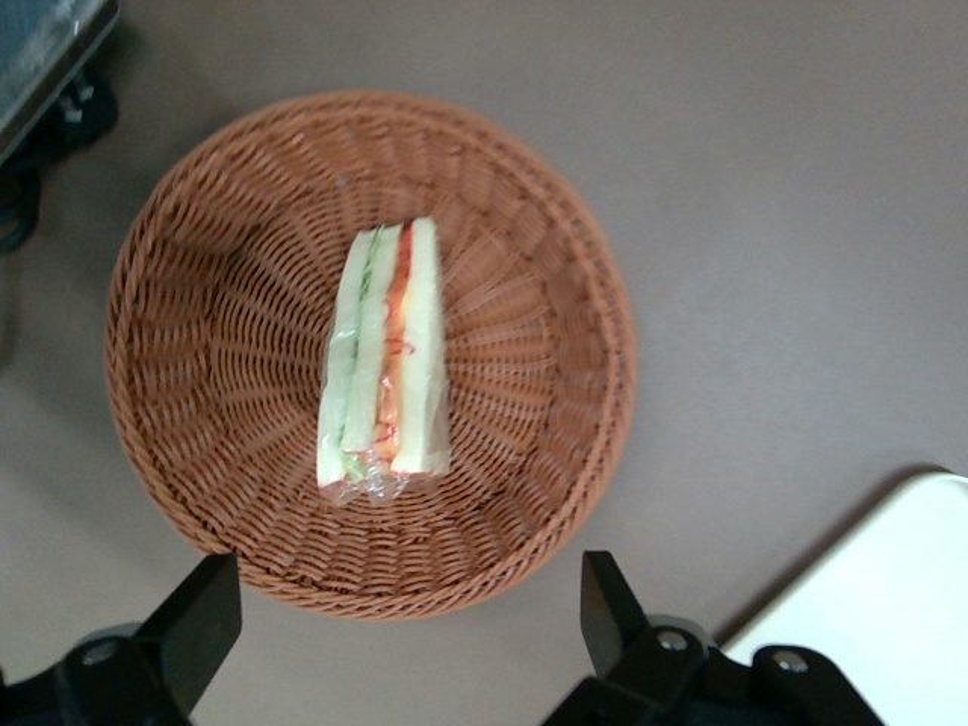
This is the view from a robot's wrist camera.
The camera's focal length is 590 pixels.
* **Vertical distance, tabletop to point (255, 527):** 0.031 m
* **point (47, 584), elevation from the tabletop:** 0.000 m
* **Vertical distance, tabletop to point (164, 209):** 0.062 m
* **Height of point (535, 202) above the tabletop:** 0.051 m
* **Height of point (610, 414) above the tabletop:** 0.057 m
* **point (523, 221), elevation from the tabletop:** 0.034 m
